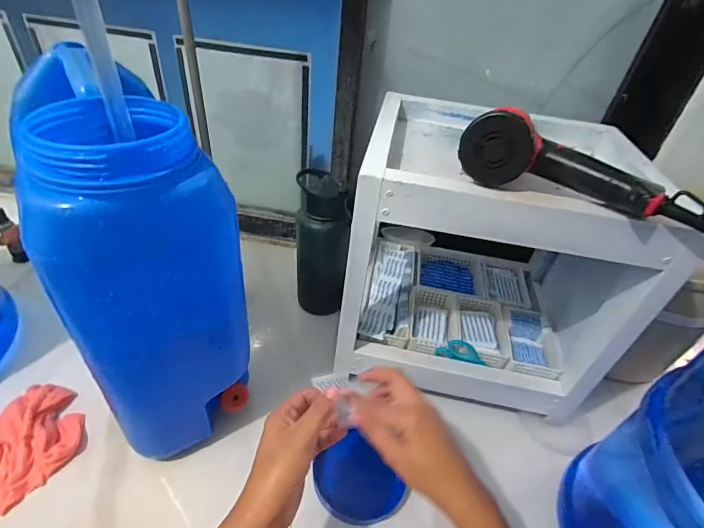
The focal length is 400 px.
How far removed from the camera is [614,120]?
660 mm

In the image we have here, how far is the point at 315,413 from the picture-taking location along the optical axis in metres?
0.35

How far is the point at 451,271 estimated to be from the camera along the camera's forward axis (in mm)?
765

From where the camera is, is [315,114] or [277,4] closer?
[277,4]

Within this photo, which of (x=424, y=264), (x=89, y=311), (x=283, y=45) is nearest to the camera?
(x=89, y=311)

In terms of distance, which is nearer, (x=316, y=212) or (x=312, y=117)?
(x=316, y=212)

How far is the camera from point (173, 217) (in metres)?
0.34

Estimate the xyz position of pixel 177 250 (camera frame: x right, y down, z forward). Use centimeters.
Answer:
(-16.1, -1.2, 36.4)

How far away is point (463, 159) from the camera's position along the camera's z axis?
15.95 inches

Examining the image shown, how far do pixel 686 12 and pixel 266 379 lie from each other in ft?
2.86

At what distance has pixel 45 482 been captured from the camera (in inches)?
18.68

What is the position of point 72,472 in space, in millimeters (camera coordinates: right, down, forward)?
(-348, 259, 486)

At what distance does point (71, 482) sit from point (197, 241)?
0.37m

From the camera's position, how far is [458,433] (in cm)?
56.6

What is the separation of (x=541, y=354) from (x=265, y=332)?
0.49 meters

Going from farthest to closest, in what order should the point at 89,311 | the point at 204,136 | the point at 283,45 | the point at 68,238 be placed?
1. the point at 283,45
2. the point at 204,136
3. the point at 89,311
4. the point at 68,238

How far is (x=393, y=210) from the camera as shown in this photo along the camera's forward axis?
16.58 inches

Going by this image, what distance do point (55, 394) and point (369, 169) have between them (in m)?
0.52

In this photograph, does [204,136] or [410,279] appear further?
[410,279]

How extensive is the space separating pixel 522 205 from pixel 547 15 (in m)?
0.41

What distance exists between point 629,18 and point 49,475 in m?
1.00

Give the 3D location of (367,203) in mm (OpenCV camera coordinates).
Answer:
(17, -63, 422)

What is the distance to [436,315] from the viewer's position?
668 mm
